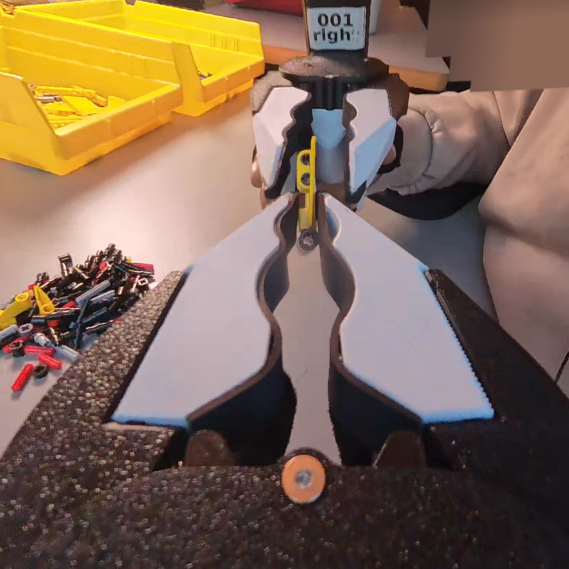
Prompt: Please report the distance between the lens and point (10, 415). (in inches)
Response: Depth: 9.1 inches.

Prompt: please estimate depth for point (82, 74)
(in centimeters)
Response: 52.9 centimeters or so.

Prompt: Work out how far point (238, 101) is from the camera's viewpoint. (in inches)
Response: Depth: 23.8 inches.

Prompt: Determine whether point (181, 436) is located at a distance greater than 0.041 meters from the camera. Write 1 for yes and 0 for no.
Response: 1

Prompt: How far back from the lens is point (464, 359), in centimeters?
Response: Looks like 7.4 centimeters.

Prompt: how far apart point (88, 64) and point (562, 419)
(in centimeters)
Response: My estimate is 64.6 centimeters.

